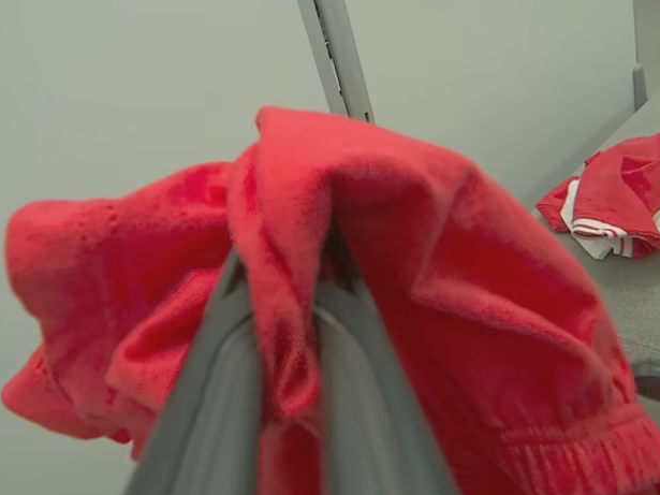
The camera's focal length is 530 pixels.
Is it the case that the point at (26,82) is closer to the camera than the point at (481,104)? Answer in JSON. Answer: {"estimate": true}
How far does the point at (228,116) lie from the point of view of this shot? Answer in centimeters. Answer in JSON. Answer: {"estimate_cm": 70.6}
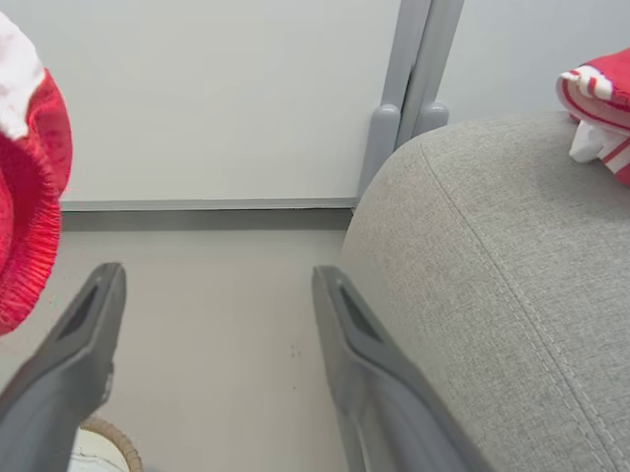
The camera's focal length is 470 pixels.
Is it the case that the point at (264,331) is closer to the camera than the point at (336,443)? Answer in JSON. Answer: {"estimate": false}
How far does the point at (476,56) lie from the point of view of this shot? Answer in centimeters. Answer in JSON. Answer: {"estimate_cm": 73.2}
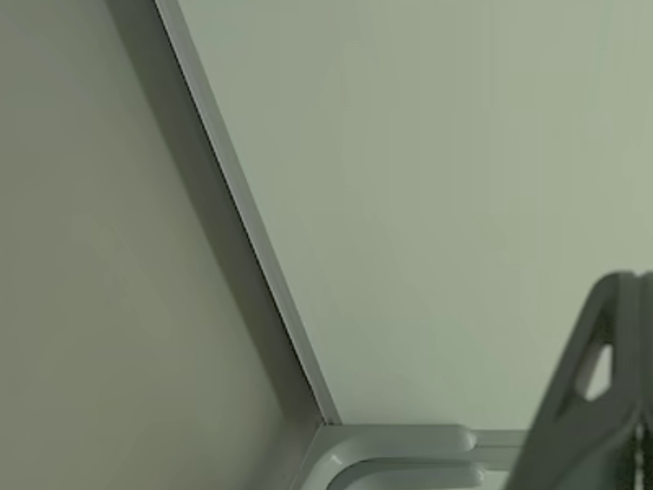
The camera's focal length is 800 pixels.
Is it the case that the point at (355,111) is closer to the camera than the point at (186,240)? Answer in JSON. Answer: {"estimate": true}
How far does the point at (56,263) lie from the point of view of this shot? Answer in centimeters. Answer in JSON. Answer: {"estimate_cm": 79.7}
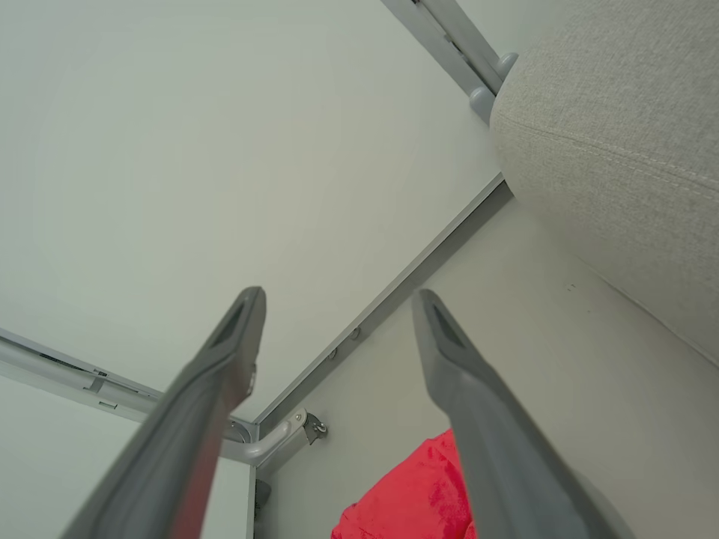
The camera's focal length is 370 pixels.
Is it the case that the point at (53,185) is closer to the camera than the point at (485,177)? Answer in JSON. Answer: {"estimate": true}
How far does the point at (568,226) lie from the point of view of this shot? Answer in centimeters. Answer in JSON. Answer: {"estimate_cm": 38.1}
